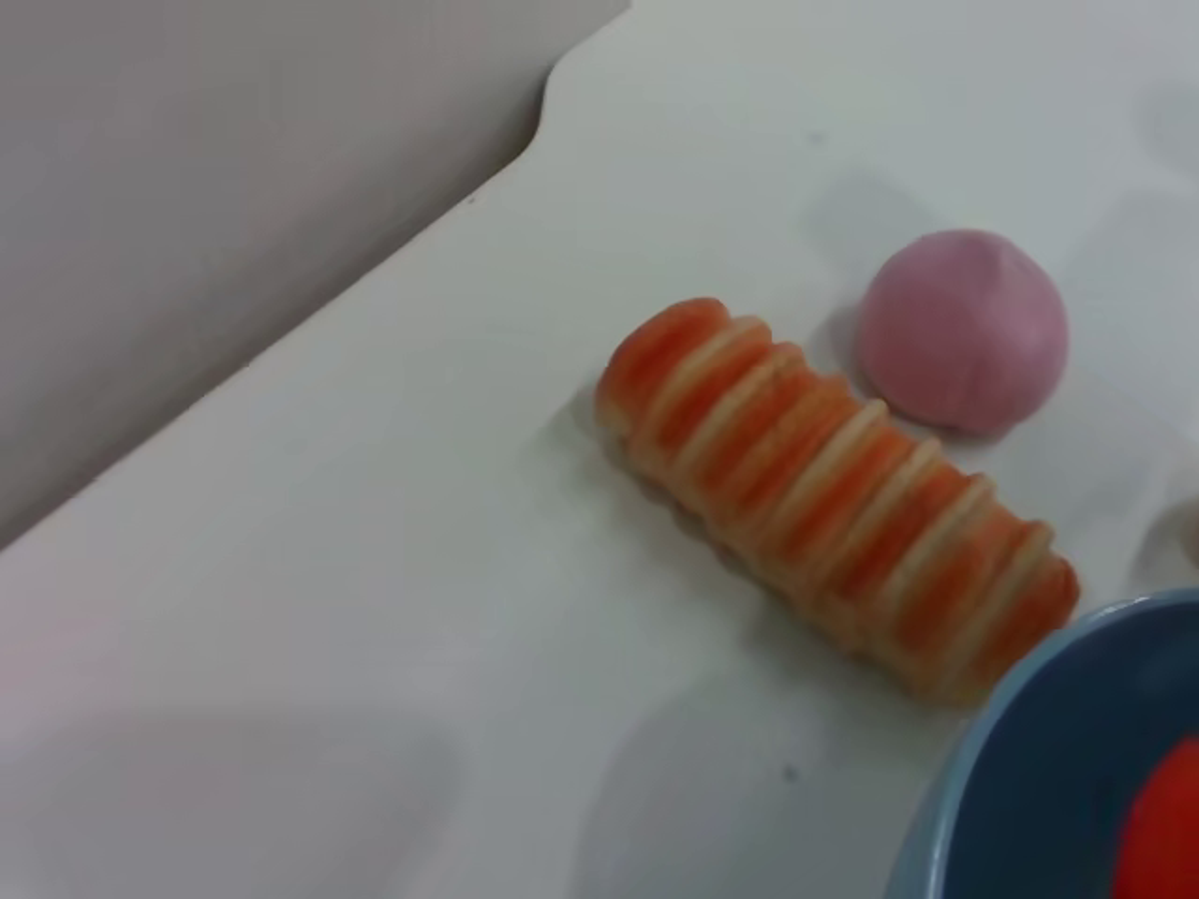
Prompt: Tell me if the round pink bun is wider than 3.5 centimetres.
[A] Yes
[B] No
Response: A

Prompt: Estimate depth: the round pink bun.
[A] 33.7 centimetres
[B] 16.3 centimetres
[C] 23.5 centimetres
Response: A

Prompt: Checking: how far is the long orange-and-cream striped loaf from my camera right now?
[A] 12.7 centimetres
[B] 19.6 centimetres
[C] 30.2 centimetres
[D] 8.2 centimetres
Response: C

